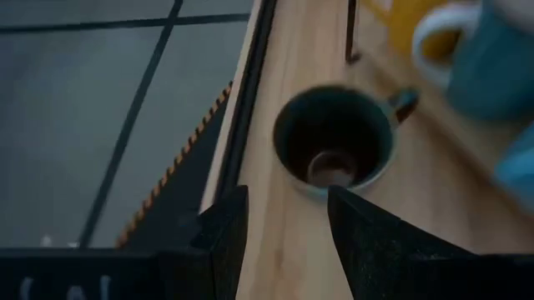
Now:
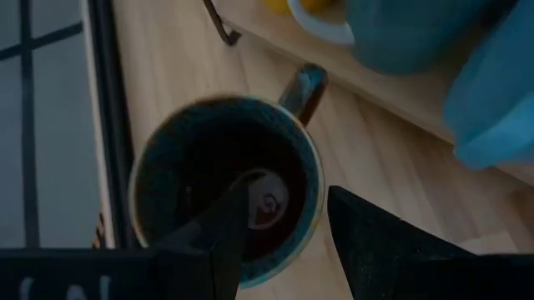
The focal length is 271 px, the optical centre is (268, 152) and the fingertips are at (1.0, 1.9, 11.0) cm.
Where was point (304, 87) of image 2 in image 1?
[400, 100]
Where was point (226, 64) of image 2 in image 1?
[341, 78]
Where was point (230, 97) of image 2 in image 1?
[350, 89]
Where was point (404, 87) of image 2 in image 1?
[477, 128]
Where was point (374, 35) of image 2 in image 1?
[467, 83]
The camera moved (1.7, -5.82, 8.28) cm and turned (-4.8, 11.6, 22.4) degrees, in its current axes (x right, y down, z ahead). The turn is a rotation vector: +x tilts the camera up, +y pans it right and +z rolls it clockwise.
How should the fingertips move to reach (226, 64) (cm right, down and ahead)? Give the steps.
In image 1: (341, 78)
Lens distortion: small
With the camera's turn undone = (341, 78) rotated by (4.8, -11.6, -22.4) degrees = (249, 43)
Parallax in x = 249 - 226 = 23 px
Pixels from centre = 249 - 268 = -19 px
Depth = (focal length · move right - pixels from centre · move ahead) / parallax = (271 · 1.7 - (-19) · 8.28) / 23 = (460.7 - (-157.32)) / 23 = 618.02 / 23 = 26.9 cm
Right of the camera = (x - centre x) · depth / focal length = (226 - 268) · 26.9 / 271 = -4.2 cm
Down from the camera = (y - centre y) · depth / focal length = (64 - 152) · 26.9 / 271 = -8.7 cm
Offset = (right, down, depth) - fingertips = (-4.2, -8.7, 26.9) - (1.0, 1.9, 11.0) = (-5.2, -10.6, 15.9) cm
Is that point where the fingertips would close? no
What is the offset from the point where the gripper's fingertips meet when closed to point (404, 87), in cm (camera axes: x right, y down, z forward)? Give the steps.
In image 1: (477, 128)
Lens distortion: small
With the camera's turn undone = (477, 128) rotated by (4.8, -11.6, -22.4) degrees = (379, 49)
Parallax in y = 49 - 87 = -38 px
Pixels from centre = 49 - 152 = -103 px
Depth = (focal length · move down - pixels from centre · move ahead) / parallax = (271 · (-5.82) - (-103) · 8.28) / (-38) = (-1577.22 - (-852.84)) / (-38) = -724.38 / (-38) = 19.1 cm
Right of the camera = (x - centre x) · depth / focal length = (404 - 268) · 19.1 / 271 = 9.6 cm
Down from the camera = (y - centre y) · depth / focal length = (87 - 152) · 19.1 / 271 = -4.6 cm
Offset = (right, down, depth) - fingertips = (9.6, -4.6, 19.1) - (1.0, 1.9, 11.0) = (8.6, -6.5, 8.1) cm
Is that point where the fingertips would close? no
